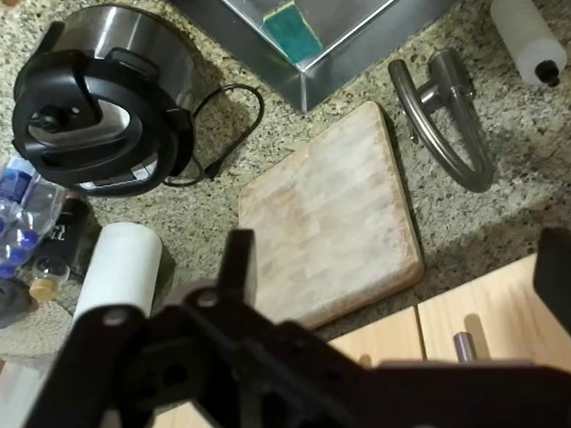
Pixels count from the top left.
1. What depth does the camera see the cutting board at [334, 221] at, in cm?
approx. 91.4 cm
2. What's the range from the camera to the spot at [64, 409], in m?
approx. 0.085 m
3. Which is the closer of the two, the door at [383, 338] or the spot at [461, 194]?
the door at [383, 338]
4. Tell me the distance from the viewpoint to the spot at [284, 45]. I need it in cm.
approx. 104.9 cm
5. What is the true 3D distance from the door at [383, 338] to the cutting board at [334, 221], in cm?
approx. 51.7 cm
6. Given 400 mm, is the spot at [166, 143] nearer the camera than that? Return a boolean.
false
